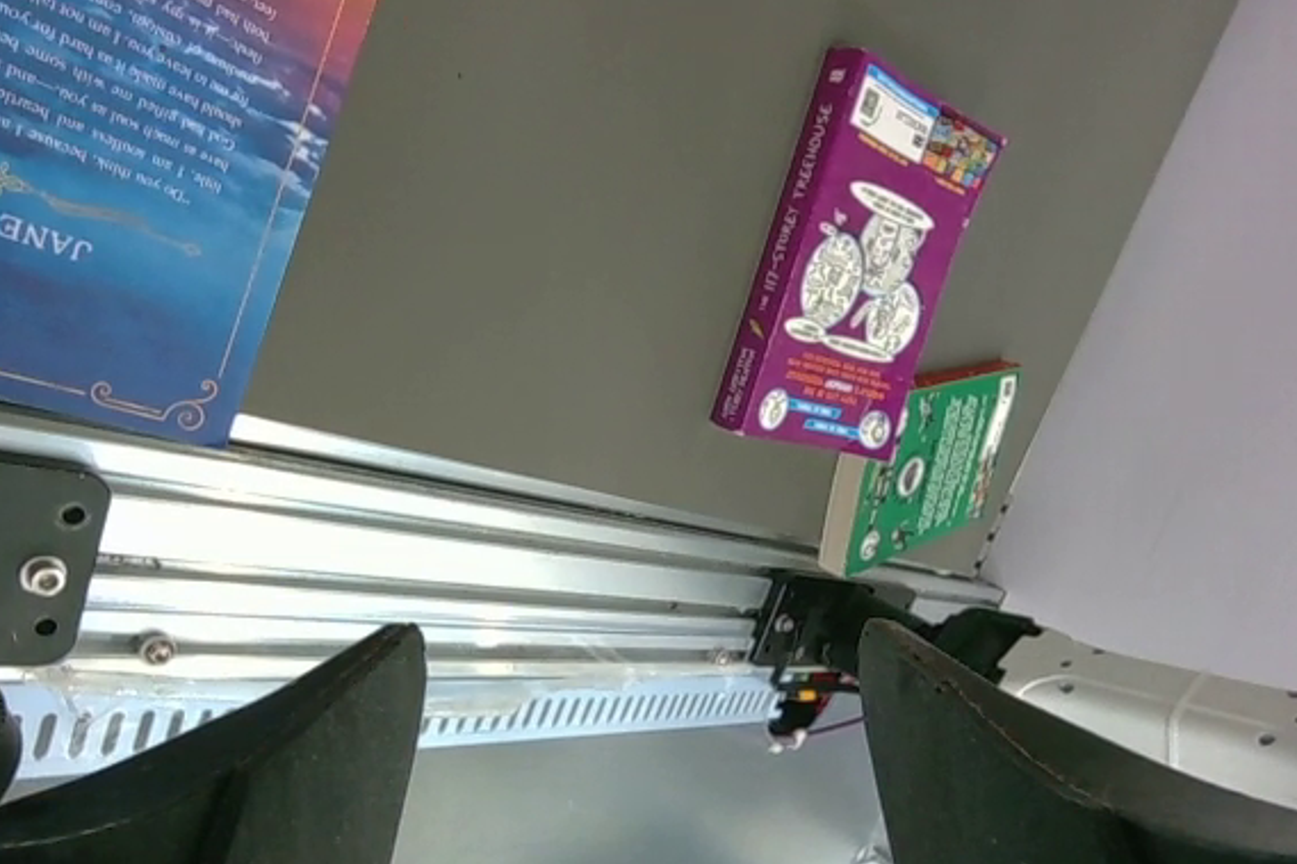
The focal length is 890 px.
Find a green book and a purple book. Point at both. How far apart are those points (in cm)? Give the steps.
Green book: pixel (931, 470), depth: about 64.6 cm
Purple book: pixel (862, 254), depth: about 48.4 cm
Offset in the image plane: about 14.1 cm
Depth offset = 64.6 - 48.4 = 16.2 cm
Straight-line distance = sqrt(offset in the image plane^2 + depth offset^2) = sqrt(14.1^2 + 16.2^2) = 21.5 cm
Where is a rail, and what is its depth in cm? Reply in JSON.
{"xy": [463, 550], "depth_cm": 41.2}
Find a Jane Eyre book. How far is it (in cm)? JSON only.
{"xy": [99, 185], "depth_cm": 24.1}
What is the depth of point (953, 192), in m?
0.507
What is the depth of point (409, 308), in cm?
34.6
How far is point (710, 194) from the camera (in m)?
0.427
